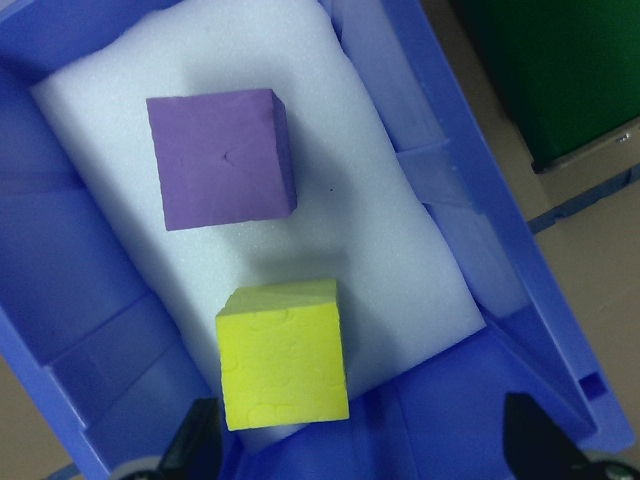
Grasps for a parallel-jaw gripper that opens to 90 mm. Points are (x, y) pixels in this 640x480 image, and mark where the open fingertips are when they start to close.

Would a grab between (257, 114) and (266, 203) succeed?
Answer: No

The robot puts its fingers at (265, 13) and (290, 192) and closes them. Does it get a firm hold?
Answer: No

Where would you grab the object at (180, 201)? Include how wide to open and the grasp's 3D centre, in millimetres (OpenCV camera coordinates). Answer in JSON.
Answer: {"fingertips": [[156, 170], [306, 153]], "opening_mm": 78, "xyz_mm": [-48, -40, 239]}

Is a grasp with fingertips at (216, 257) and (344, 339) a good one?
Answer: No

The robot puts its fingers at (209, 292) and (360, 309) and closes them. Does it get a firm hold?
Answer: Yes

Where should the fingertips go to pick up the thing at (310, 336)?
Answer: [[211, 353], [362, 338]]

